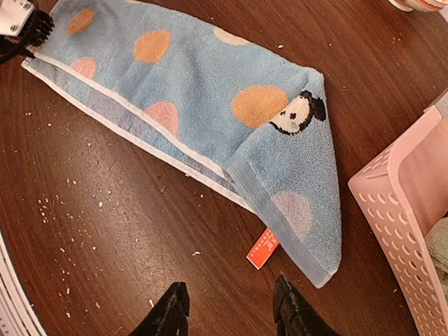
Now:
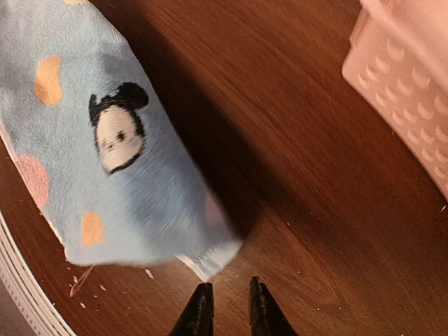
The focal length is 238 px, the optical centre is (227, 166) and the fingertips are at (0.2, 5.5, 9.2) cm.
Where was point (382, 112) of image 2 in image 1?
[368, 219]
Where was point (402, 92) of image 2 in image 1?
[388, 217]
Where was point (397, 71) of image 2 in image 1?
[388, 207]
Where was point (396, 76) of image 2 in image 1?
[387, 209]
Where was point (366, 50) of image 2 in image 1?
[373, 187]
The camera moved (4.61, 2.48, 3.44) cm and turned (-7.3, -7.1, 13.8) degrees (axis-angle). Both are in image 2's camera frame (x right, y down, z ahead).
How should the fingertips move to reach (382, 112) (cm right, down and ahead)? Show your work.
Match in image 1: (368, 219)
Lens distortion: too large to triangulate
Depth by eye ≈ 12.3 cm
Right of the camera ≈ 9.6 cm
Down from the camera ≈ -3.4 cm
Offset = (right, down, depth) - fingertips = (9.6, -3.4, 12.3) - (0.2, 5.5, 9.2) = (9.4, -8.9, 3.1) cm
Between the fingers? no
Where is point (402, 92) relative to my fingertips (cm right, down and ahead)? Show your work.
Match in image 1: (388, 217)
Lens distortion: too large to triangulate
Depth by eye ≈ 8.6 cm
Right of the camera ≈ 8.2 cm
Down from the camera ≈ -3.5 cm
Offset = (right, down, depth) - fingertips = (8.2, -3.5, 8.6) - (0.2, 5.5, 9.2) = (8.0, -9.0, -0.6) cm
Between the fingers? no
